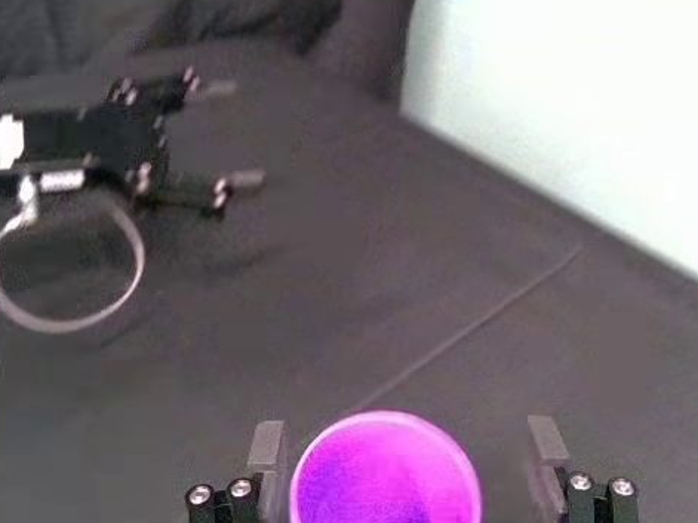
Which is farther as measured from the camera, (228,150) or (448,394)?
(228,150)

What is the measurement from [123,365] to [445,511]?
0.238 metres

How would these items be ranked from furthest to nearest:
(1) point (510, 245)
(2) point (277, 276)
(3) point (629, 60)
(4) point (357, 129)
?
(3) point (629, 60), (4) point (357, 129), (1) point (510, 245), (2) point (277, 276)

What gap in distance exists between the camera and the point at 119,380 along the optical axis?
0.364 metres

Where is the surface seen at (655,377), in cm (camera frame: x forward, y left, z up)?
(37.8, -20.3, -7.6)

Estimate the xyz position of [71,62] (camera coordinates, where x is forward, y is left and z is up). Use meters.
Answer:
(0.732, 0.347, 0.249)

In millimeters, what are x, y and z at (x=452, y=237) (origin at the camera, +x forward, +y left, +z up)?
(487, -87, 20)

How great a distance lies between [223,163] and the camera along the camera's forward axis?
56.5 cm

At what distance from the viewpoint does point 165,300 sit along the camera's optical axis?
42.0 centimetres

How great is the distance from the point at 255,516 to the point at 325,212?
14.86 inches

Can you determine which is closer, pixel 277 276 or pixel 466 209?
pixel 277 276

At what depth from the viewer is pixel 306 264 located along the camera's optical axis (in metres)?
0.456

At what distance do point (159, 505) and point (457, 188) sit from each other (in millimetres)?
368

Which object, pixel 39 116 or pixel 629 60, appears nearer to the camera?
pixel 39 116

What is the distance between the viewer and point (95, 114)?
13.62 inches

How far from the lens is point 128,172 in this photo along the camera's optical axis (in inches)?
12.99

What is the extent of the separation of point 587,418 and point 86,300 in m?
0.344

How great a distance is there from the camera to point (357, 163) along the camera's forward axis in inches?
22.62

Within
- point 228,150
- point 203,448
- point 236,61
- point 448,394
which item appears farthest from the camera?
point 236,61

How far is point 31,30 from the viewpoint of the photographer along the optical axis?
0.690 metres

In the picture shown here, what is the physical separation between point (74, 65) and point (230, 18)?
212 millimetres

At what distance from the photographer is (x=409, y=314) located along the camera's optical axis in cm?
41.7

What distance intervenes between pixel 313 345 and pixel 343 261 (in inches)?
3.53
